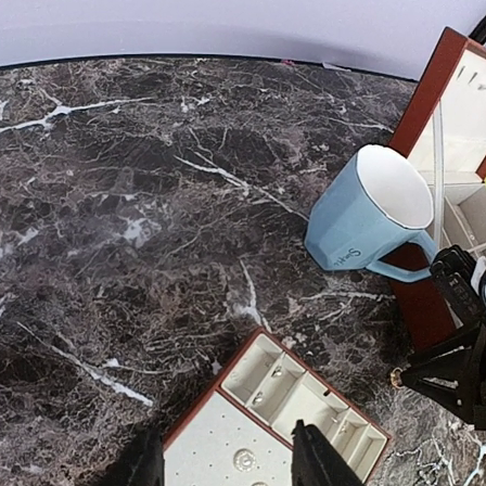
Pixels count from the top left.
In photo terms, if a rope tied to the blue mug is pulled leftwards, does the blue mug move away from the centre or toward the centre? toward the centre
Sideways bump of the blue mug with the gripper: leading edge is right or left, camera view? right
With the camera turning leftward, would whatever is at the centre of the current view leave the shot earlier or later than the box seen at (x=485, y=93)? later
